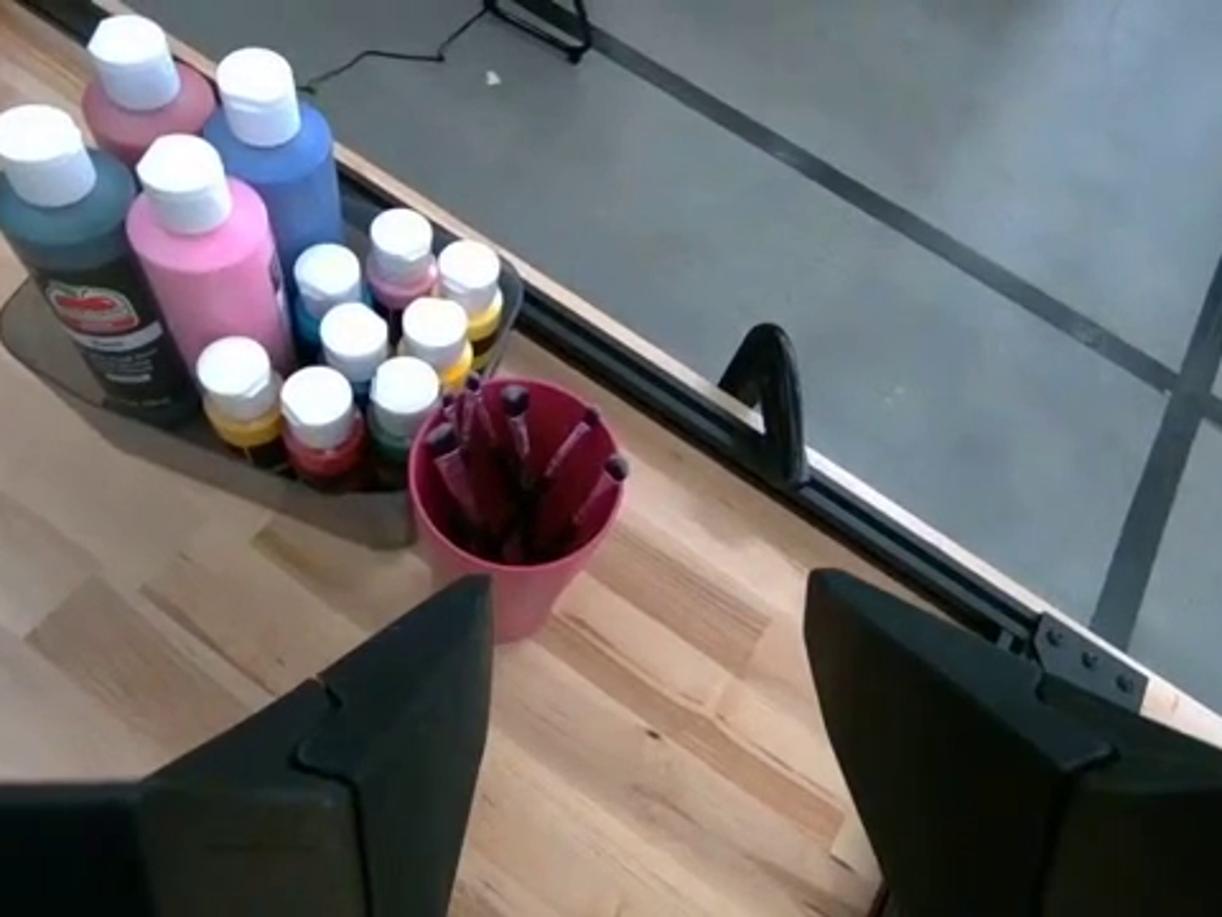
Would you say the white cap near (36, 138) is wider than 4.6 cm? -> No
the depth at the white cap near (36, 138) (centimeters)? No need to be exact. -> Around 28 cm
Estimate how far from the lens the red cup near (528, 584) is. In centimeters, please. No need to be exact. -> Around 30 cm
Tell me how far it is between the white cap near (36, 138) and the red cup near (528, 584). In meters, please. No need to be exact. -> Around 0.23 m
